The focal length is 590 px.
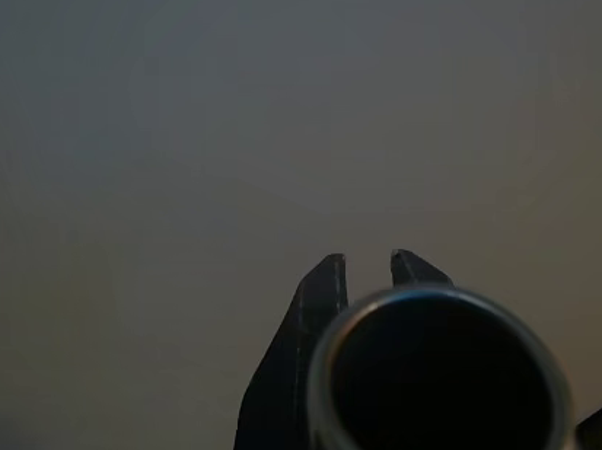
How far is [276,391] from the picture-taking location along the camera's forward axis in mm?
74

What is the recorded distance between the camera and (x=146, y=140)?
0.376 meters

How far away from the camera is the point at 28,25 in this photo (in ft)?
1.010

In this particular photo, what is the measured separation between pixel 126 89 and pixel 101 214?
0.319 feet

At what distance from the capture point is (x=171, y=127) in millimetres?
374

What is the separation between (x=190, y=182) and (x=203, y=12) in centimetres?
12.2

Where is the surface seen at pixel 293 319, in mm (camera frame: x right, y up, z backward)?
(-1, -14, -85)

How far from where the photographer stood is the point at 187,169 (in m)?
0.399

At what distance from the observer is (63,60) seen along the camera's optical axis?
12.84 inches

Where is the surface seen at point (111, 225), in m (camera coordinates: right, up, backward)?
(-0.131, 0.000, -0.412)

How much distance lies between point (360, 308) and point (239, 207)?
36.9cm

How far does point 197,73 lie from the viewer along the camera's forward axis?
0.352 metres

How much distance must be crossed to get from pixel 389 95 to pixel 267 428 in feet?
1.142

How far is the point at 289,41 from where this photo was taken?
0.351 m

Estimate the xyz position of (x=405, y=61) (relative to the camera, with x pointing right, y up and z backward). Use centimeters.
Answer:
(6.9, 10.7, -37.8)

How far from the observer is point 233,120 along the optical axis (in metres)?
0.381
